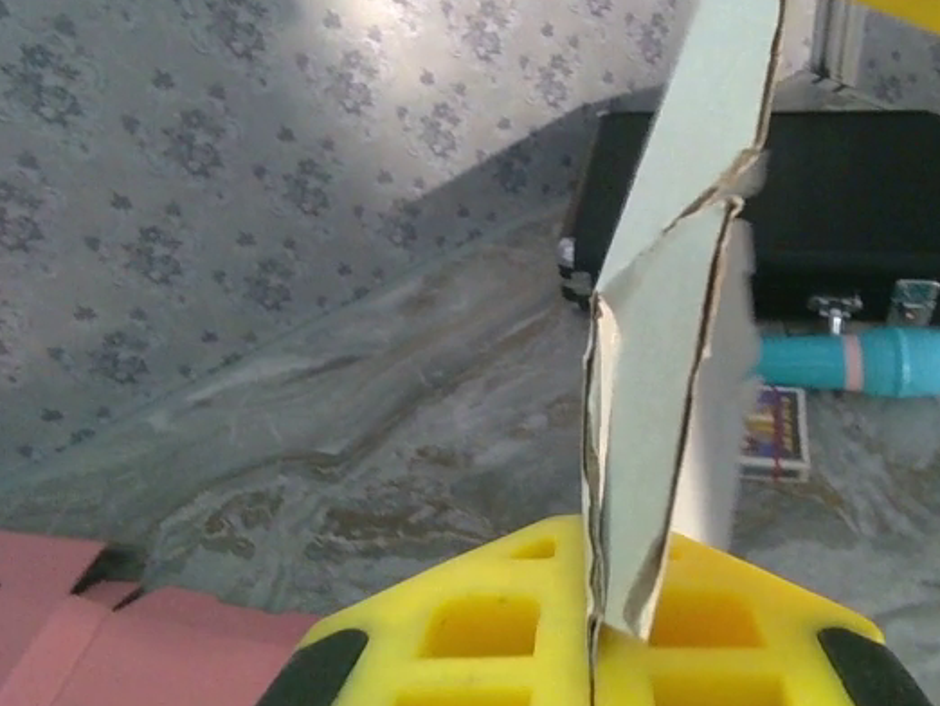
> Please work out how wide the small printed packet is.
3.6 cm
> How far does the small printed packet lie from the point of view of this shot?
42.0 cm
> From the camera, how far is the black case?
49.2 cm
